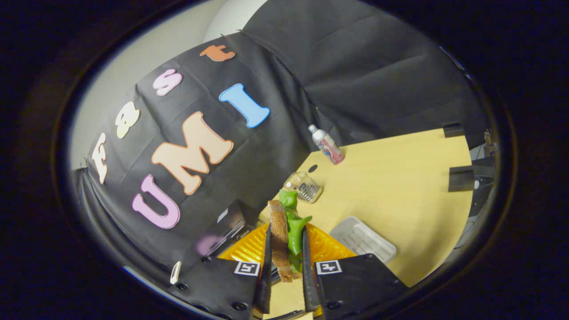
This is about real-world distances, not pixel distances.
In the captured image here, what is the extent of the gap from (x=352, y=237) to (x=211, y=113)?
0.83 metres

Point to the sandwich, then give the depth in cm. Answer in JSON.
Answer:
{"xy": [285, 236], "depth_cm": 11.3}

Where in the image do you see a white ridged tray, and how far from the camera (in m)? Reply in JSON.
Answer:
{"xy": [362, 240], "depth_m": 0.215}

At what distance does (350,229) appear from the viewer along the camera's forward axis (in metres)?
0.26

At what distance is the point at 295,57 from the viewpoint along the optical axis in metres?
0.73

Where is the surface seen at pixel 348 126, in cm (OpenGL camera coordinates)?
(44.1, 33.2, -96.6)

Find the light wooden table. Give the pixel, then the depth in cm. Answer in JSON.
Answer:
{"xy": [399, 186], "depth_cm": 26.7}

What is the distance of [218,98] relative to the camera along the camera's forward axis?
0.67 m

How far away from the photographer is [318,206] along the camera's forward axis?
43.8cm

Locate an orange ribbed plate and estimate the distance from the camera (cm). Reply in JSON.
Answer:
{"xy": [328, 249], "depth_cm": 8.6}

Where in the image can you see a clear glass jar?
(304,186)

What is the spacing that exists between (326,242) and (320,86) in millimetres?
1026

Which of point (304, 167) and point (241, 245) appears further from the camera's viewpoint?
point (304, 167)

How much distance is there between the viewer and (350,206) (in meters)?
0.34

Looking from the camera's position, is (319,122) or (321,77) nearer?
(321,77)

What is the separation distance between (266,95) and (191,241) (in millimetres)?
1078

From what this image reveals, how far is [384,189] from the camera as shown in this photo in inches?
11.81

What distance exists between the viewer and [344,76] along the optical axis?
0.67m

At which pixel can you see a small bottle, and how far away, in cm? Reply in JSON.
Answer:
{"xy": [326, 144], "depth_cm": 52.2}

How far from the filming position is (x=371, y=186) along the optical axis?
34.2cm

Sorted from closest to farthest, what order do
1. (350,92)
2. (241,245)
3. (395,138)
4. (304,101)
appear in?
(241,245) → (395,138) → (350,92) → (304,101)

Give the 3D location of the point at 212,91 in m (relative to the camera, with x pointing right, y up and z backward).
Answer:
(-0.435, 0.491, -0.653)

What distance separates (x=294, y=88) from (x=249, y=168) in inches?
26.93
